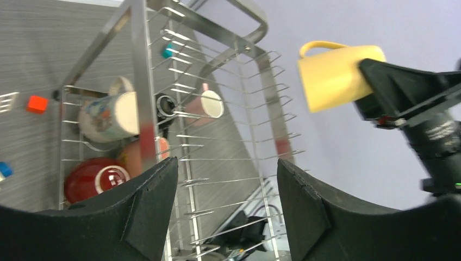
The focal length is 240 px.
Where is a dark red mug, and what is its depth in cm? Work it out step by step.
Location: (100, 173)
Edge pixels: (64, 190), (120, 164)
Size in the image = sqrt((120 - 64)^2 + (190 - 164)^2) = 62 px
Physical size: about 10.0 cm
Distance = focal length * physical size / size in the image = 240 * 10.0 / 62 = 38.7 cm
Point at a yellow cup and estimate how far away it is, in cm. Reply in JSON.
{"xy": [335, 84], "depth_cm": 30.0}
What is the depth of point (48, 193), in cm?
43.1
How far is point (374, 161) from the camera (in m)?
0.698
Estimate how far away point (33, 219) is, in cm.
4.4
